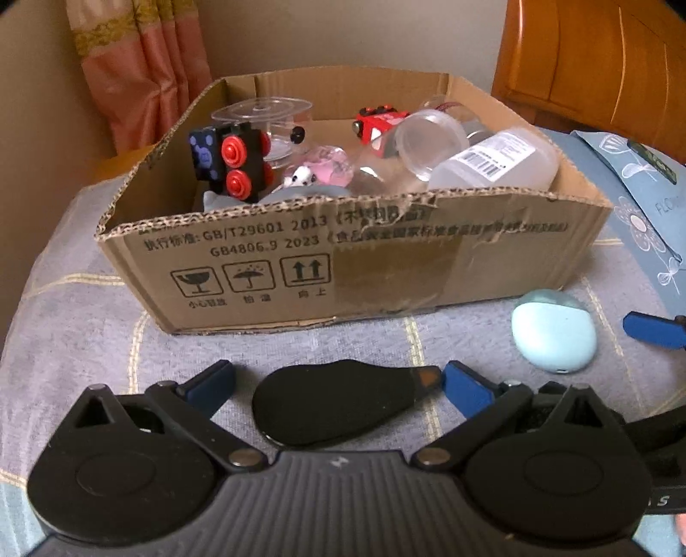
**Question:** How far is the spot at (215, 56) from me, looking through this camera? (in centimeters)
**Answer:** I'd estimate 61.8 centimeters.

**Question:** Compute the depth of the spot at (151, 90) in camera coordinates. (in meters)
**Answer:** It's roughly 0.422 meters from the lens.

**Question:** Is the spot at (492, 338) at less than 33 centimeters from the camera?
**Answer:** Yes

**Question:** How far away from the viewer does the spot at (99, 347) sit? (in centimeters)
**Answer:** 14.9 centimeters.

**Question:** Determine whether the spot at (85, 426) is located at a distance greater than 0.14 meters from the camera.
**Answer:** No

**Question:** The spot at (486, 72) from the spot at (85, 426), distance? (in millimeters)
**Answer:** Straight line: 999 millimeters.

